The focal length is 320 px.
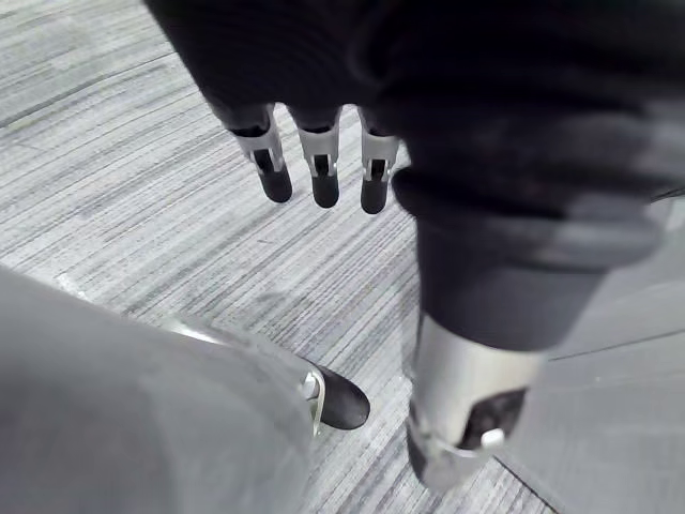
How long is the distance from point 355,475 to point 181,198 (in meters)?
0.523

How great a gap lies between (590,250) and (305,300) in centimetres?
48.6

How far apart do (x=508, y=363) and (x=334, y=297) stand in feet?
1.515

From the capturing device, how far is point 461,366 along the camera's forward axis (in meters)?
0.094

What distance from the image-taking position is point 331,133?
154 millimetres

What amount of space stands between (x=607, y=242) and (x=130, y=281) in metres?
0.579

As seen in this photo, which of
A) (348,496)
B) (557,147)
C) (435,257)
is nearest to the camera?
(557,147)

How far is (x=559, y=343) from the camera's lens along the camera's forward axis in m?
0.088

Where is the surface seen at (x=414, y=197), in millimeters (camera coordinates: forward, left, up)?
(76, -15, 16)

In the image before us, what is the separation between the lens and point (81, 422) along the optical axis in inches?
5.10

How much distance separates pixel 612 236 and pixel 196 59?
4.13 inches

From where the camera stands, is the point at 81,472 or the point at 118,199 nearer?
the point at 81,472

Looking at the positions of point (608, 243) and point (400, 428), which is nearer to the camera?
point (608, 243)

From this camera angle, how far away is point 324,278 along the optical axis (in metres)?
0.556

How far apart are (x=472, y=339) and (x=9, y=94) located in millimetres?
895

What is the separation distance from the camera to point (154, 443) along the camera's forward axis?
0.508 feet

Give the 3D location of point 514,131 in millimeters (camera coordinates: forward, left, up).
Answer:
(61, -31, 26)

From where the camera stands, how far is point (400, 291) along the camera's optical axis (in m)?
0.573

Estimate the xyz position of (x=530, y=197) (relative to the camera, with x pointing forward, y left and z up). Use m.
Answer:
(0.066, -0.037, 0.014)

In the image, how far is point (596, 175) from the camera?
60mm

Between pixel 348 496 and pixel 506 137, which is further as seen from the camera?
pixel 348 496

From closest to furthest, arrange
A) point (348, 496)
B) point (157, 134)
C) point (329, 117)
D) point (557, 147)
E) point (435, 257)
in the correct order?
point (557, 147), point (435, 257), point (329, 117), point (348, 496), point (157, 134)

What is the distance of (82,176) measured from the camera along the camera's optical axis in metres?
0.547
